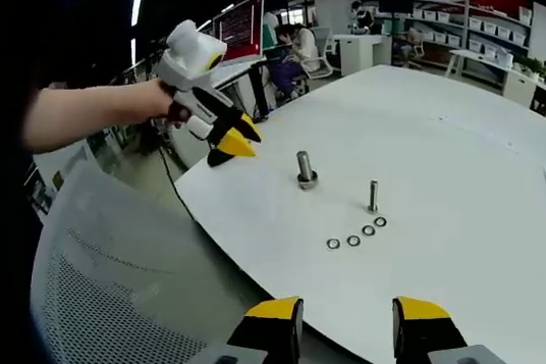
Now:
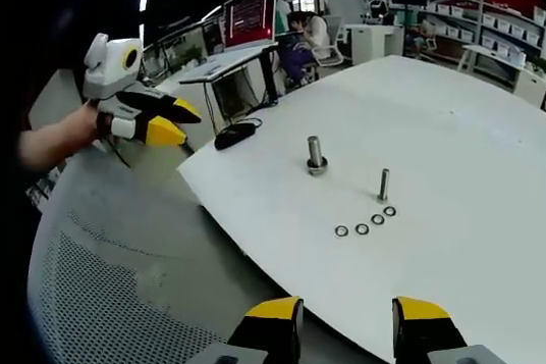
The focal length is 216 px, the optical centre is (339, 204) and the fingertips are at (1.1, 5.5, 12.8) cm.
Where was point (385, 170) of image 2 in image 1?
[373, 182]
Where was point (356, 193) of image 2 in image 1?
[346, 205]
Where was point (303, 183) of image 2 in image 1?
[294, 197]
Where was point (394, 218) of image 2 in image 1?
[385, 228]
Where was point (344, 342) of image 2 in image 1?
[342, 352]
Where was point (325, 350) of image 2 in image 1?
[323, 359]
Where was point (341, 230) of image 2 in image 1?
[333, 243]
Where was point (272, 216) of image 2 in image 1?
[265, 231]
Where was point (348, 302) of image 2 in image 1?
[344, 312]
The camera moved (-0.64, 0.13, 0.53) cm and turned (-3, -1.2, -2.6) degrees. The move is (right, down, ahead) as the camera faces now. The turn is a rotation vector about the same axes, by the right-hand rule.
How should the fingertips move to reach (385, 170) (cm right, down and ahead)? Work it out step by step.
Same point in image 1: (373, 182)
Lens distortion: small
Corrected for the turn = (373, 182) rotated by (3, 1.2, 2.6) degrees = (379, 172)
Parallax in x = 379 - 385 = -6 px, too small to triangulate
Depth ≈ 28.2 cm
Right of the camera = (x - centre x) * depth / focal length = (385 - 339) * 28.2 / 216 = 6.0 cm
Down from the camera = (y - centre y) * depth / focal length = (170 - 204) * 28.2 / 216 = -4.4 cm
Offset = (right, down, depth) - fingertips = (6.0, -4.4, 28.2) - (1.1, 5.5, 12.8) = (4.9, -9.9, 15.4) cm
Is that point where the fingertips would close? no
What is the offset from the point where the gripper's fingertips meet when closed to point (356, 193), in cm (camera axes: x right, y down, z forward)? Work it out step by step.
Same point in image 1: (346, 205)
Lens distortion: small
Corrected for the turn = (346, 205) rotated by (3, 1.2, 2.6) degrees = (351, 194)
Parallax in x = 351 - 356 = -5 px, too small to triangulate
Depth ≈ 33.8 cm
Right of the camera = (x - centre x) * depth / focal length = (356 - 339) * 33.8 / 216 = 2.7 cm
Down from the camera = (y - centre y) * depth / focal length = (193 - 204) * 33.8 / 216 = -1.7 cm
Offset = (right, down, depth) - fingertips = (2.7, -1.7, 33.8) - (1.1, 5.5, 12.8) = (1.6, -7.2, 21.0) cm
Is that point where the fingertips would close? no
